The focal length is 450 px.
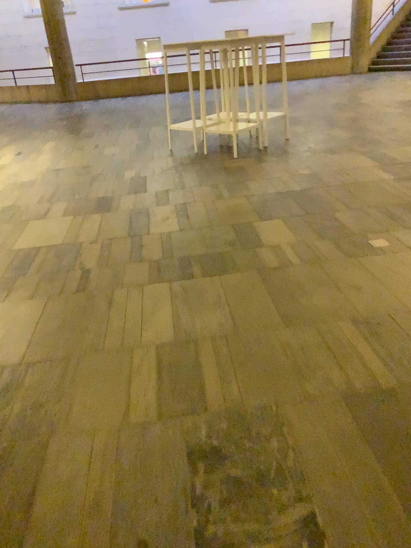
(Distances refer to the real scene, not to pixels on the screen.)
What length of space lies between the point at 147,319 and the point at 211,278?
491 mm

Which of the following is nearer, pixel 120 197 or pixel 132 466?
pixel 132 466

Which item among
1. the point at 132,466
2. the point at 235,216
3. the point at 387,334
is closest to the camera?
the point at 132,466

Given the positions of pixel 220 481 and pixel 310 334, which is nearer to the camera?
pixel 220 481

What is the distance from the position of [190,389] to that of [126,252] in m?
1.43

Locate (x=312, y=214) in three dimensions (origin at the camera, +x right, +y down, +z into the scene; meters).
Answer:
(0.79, -0.39, 3.31)

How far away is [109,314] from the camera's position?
228 cm

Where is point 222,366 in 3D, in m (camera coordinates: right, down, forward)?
(0.07, 0.40, 1.84)

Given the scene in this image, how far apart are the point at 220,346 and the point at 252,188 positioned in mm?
2325

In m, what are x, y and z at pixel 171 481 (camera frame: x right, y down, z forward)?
(-0.10, 0.65, 1.37)

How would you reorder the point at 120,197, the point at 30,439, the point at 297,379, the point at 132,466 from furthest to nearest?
the point at 120,197, the point at 297,379, the point at 30,439, the point at 132,466

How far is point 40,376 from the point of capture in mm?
1869

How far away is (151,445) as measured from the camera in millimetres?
1501

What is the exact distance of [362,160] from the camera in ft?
14.8

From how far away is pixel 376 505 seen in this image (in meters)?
1.25

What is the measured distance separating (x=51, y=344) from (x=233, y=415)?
0.95 metres

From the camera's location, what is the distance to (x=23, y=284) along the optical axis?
2.67 meters

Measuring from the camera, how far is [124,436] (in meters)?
1.54

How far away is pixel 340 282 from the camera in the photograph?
2.37m

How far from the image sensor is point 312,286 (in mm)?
2350

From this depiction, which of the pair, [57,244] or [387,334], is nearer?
[387,334]

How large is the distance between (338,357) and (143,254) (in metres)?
1.50

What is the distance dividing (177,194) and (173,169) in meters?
0.91
